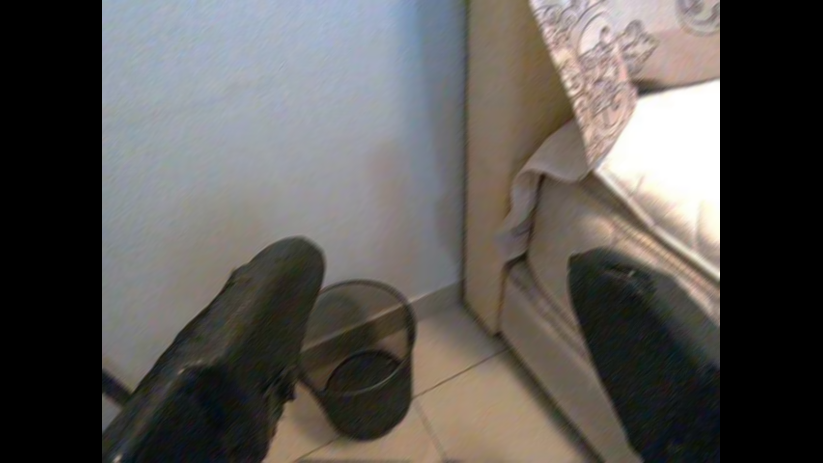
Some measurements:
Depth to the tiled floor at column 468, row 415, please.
88.5 centimeters
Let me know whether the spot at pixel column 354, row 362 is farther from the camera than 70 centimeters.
yes
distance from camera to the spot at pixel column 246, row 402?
6.4 centimeters
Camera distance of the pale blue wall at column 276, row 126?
62.0 centimeters
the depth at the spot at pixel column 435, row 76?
68.7 centimeters
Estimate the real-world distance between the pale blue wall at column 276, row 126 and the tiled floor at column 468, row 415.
72.0 centimeters
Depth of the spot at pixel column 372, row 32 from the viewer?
60.5 centimeters
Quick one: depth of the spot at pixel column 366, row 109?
66.8 centimeters
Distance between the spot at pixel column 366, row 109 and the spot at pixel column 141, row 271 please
46.0 centimeters
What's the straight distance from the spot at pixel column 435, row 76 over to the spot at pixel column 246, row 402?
69.4 centimeters
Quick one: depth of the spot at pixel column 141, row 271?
64.5 centimeters
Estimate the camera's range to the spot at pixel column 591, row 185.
61.2 centimeters
